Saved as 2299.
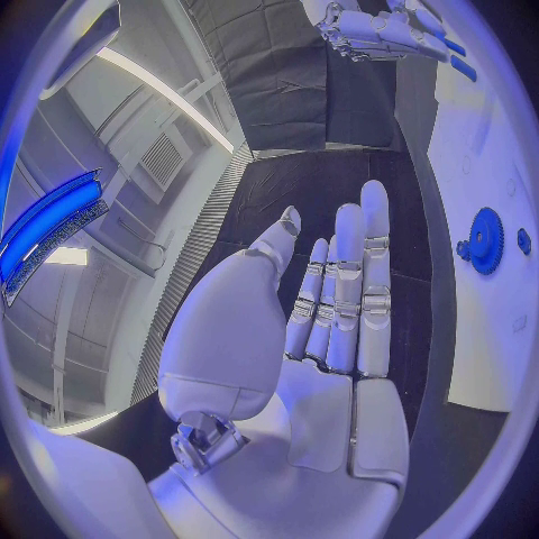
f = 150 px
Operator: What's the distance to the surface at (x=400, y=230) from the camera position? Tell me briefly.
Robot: 64.7 cm or so.
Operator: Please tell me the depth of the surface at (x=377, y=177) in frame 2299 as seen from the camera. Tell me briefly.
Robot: About 79.8 cm.
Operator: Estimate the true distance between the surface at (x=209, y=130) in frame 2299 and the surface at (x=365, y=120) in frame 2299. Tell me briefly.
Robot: Approximately 159.8 cm.
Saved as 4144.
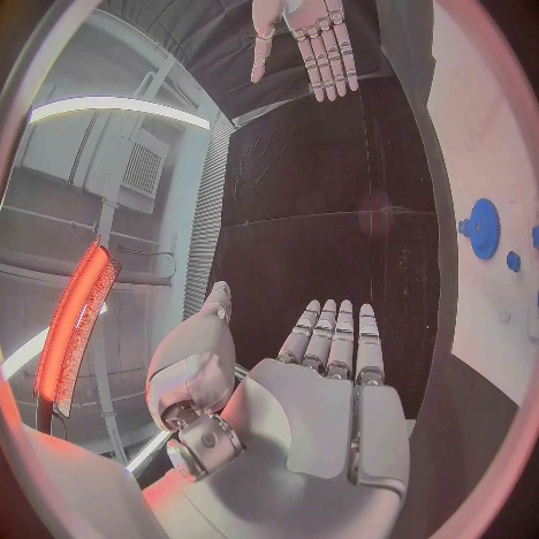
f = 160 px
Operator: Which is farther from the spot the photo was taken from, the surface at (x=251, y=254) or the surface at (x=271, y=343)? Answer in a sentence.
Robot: The surface at (x=251, y=254) is more distant.
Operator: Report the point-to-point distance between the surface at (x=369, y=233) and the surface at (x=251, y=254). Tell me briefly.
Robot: Roughly 66.8 cm in a straight line.
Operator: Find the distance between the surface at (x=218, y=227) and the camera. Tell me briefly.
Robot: About 117.9 cm.
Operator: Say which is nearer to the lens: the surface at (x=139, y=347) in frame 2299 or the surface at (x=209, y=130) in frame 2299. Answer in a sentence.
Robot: The nearer one is the surface at (x=139, y=347) in frame 2299.
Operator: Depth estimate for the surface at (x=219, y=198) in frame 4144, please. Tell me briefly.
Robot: Close to 122.9 cm.
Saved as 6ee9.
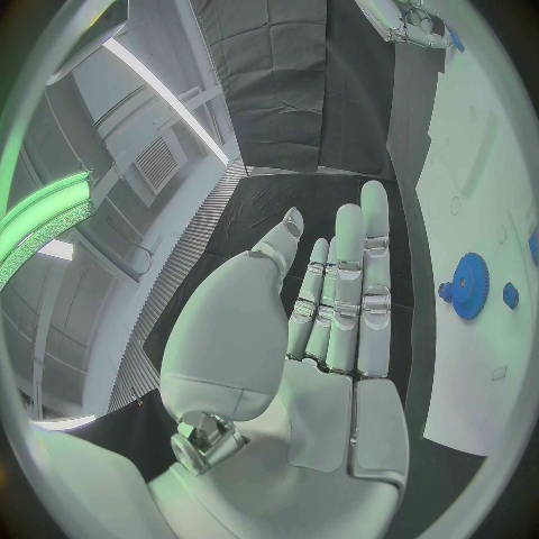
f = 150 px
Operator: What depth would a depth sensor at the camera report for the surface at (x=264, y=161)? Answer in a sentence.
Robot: It's 132.4 cm away.
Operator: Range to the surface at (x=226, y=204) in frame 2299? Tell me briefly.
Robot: Somewhere near 129.9 cm.
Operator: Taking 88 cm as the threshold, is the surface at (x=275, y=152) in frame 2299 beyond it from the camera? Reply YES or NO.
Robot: YES
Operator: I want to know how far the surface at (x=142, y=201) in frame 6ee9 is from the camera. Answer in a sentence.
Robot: It's 143.3 cm away.
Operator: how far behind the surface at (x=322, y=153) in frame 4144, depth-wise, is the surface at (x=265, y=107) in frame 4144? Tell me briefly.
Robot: Around 29.8 cm, I think.
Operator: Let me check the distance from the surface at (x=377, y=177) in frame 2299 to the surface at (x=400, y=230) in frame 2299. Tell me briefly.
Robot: Somewhere around 35.6 cm.
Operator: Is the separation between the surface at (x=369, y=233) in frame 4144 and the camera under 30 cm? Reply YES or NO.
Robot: NO
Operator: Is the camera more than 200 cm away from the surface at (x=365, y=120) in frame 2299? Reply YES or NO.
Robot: NO
